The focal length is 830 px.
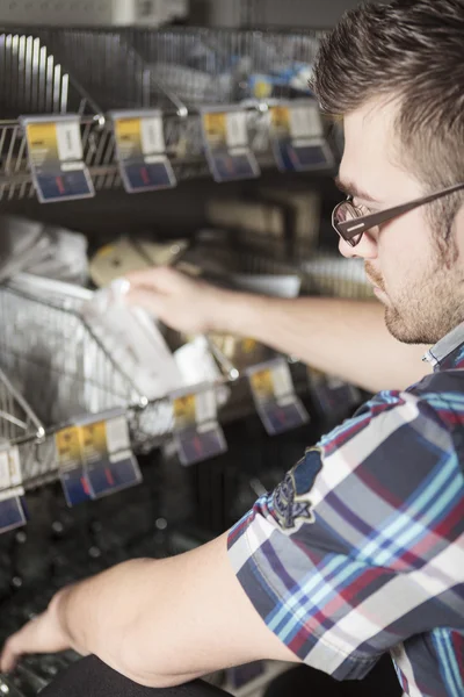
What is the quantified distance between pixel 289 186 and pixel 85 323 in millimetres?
1035

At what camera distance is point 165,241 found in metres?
1.96

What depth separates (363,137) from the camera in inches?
36.9

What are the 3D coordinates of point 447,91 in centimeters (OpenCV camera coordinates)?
(21, -26, 83)

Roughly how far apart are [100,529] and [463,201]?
1.35 meters

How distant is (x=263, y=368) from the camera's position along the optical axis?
1.63 meters

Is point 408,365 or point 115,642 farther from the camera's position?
point 408,365

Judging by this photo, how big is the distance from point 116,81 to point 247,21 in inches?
21.9

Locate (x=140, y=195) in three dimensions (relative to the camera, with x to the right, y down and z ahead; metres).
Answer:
(-0.23, -0.39, 2.10)

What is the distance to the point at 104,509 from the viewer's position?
2.03 meters

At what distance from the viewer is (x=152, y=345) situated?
1.58 meters

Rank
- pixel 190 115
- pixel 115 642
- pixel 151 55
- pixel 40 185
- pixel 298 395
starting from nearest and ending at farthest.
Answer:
pixel 115 642, pixel 40 185, pixel 190 115, pixel 151 55, pixel 298 395

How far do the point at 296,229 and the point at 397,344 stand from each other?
2.05 ft

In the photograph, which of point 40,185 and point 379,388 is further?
point 379,388

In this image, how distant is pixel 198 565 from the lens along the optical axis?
923 mm

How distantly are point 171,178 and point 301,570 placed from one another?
2.56ft

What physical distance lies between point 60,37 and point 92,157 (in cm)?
26

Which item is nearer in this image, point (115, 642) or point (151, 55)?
point (115, 642)

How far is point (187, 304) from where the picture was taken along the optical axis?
62.9 inches

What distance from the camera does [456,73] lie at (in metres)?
0.83

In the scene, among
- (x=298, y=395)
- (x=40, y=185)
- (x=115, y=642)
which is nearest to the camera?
(x=115, y=642)

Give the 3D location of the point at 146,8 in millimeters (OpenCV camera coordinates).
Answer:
(-173, -689, 1686)

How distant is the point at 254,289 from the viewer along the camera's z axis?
71.5 inches
